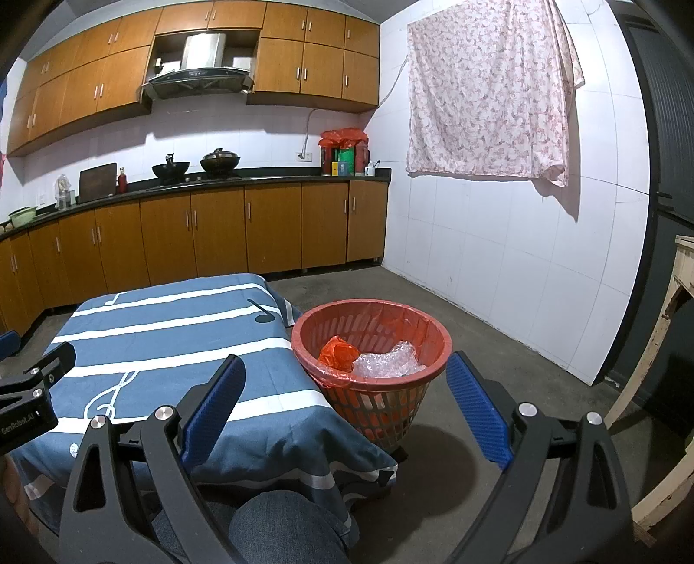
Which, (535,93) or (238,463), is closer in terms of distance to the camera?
(238,463)

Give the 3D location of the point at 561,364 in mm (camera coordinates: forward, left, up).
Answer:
(987, -1096, -424)

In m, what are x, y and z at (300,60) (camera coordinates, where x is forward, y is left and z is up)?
(1.586, 0.368, 1.784)

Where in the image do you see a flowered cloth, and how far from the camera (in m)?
[490, 96], 1.066 m

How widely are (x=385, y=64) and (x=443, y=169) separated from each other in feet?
4.136

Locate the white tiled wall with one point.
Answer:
(499, 260)

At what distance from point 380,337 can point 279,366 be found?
29.3 centimetres

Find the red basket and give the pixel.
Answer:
[438,347]

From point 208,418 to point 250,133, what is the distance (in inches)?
96.58

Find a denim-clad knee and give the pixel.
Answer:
[278,525]

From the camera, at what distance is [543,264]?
1063 millimetres

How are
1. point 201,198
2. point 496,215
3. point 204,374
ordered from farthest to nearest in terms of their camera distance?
1. point 201,198
2. point 496,215
3. point 204,374

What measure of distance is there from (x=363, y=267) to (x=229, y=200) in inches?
49.87

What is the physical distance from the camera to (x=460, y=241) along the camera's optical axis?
156.1 cm

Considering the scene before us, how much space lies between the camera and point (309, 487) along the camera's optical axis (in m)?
0.262

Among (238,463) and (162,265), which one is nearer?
(238,463)

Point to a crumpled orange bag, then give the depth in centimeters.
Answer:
(336, 354), 41.8 centimeters

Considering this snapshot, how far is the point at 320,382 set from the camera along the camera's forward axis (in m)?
0.360

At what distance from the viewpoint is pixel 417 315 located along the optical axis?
1.768 ft

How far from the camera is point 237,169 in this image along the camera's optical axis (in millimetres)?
2035

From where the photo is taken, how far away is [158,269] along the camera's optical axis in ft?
5.004

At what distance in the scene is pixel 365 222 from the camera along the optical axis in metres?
2.158
